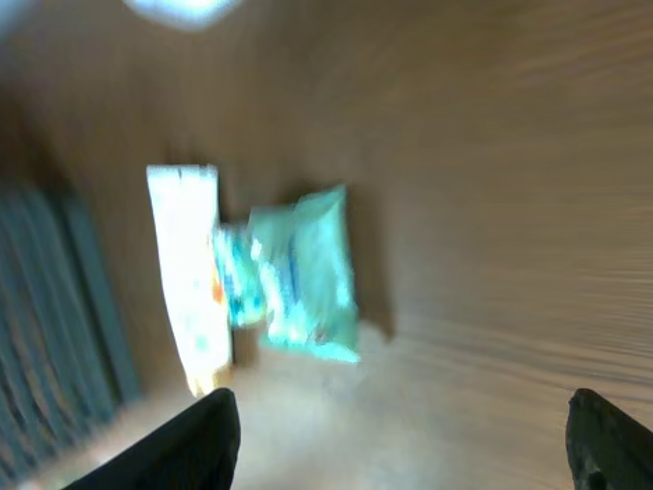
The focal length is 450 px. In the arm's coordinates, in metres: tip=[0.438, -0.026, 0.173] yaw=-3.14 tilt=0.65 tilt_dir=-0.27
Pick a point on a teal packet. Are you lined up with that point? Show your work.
Teal packet: at (302, 276)
Going straight down, the gripper lands at: (603, 241)
Error right in the image ~ -0.196 m
Error up in the image ~ -0.050 m
Image right, in the arm's axes = (cos(yaw), sin(yaw)) = (cos(-3.14), sin(-3.14)) = (-1.000, -0.002)
Image up, in the arm's axes = (-sin(yaw), cos(yaw)) = (0.002, -1.000)
Move = error right * image right + error up * image up = -0.196 * (-1.000, -0.002) + (-0.050) * (0.002, -1.000) = (0.196, 0.050) m
New position = tip + move = (0.438, -0.026) + (0.196, 0.050) = (0.634, 0.024) m
Distance to move = sqrt(0.196**2 + 0.050**2) = 0.202 m
Lined up (within 0.02 m)? 0.202 >= 0.02, so no
